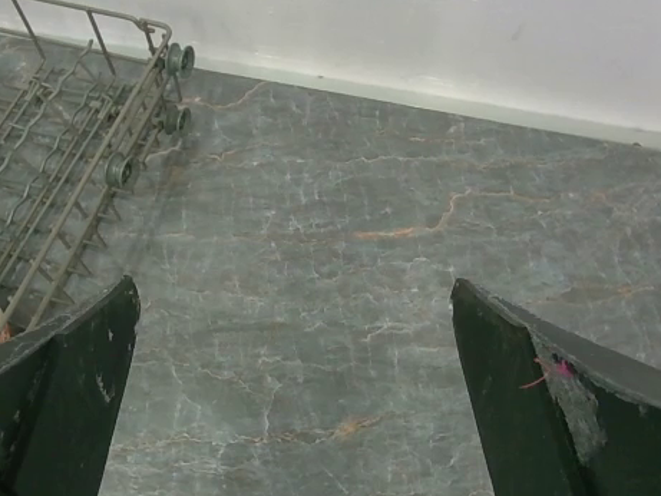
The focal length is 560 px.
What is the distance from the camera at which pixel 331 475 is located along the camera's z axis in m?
0.42

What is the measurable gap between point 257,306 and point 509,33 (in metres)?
0.35

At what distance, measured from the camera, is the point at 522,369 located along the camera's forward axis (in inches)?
4.23

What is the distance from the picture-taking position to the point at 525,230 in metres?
0.53

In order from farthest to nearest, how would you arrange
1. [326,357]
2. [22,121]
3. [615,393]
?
[22,121] → [326,357] → [615,393]

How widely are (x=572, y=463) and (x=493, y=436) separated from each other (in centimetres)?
3.5

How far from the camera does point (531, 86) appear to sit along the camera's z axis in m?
0.58

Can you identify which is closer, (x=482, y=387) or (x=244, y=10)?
(x=482, y=387)

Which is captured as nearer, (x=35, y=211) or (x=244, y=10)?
(x=35, y=211)

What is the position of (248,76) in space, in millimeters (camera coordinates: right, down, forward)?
(-89, -186, 596)

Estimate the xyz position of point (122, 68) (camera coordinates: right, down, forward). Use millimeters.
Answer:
(-228, -198, 594)

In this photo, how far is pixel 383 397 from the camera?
17.63 inches

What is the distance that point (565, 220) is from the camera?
1.746 ft

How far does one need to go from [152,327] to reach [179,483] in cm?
12.4

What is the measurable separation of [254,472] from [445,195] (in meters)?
0.30

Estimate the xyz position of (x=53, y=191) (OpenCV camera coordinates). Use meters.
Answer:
(-0.262, -0.053, 0.513)

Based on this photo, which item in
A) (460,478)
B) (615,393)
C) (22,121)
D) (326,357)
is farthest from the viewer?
(22,121)

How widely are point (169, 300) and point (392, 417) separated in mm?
206

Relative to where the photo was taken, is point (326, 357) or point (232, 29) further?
point (232, 29)

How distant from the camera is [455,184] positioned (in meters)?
0.55

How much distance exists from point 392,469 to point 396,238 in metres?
0.19

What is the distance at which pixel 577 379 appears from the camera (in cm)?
8.8

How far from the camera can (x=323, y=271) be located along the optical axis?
494 millimetres
